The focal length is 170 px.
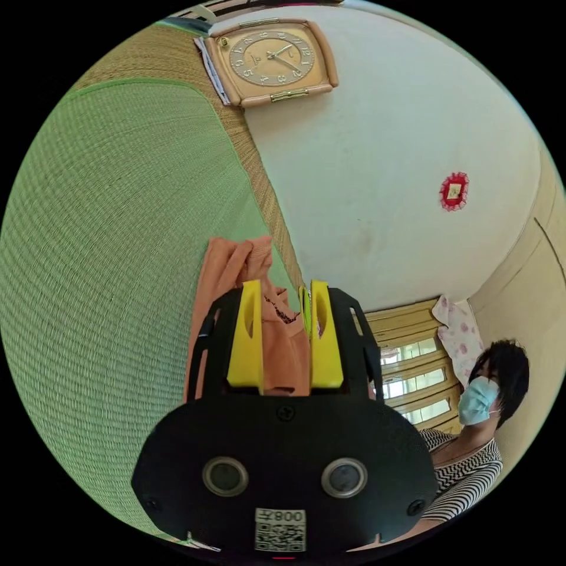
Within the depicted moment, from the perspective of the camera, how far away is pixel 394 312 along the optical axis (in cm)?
178.0

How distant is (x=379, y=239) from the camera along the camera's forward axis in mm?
950

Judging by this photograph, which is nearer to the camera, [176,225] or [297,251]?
[176,225]

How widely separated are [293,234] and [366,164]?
1.785 ft

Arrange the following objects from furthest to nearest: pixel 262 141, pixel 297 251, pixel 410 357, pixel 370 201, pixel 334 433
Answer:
1. pixel 410 357
2. pixel 297 251
3. pixel 370 201
4. pixel 262 141
5. pixel 334 433

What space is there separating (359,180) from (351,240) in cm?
40.3

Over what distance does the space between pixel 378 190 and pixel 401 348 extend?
172.0cm

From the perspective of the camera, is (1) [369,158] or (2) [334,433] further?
(1) [369,158]

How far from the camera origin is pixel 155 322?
5.70 inches

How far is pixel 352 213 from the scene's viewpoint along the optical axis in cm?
80.4

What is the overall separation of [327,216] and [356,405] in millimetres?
916

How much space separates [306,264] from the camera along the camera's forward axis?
1.159m

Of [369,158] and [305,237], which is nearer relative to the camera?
[369,158]

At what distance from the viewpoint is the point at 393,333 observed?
5.413ft

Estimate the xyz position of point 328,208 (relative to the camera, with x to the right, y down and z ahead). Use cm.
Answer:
(22.9, -41.4, 78.8)

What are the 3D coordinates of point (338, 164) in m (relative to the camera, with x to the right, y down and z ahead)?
(0.236, -0.543, 0.590)

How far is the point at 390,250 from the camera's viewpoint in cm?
103.0

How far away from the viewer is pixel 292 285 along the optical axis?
0.876 metres

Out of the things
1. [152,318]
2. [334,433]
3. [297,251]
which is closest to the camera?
[334,433]

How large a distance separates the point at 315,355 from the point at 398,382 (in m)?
2.060

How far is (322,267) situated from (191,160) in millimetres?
1081

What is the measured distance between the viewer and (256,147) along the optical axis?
1.741 feet

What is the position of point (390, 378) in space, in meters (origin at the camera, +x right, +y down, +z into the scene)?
(1.153, 0.994, 1.435)
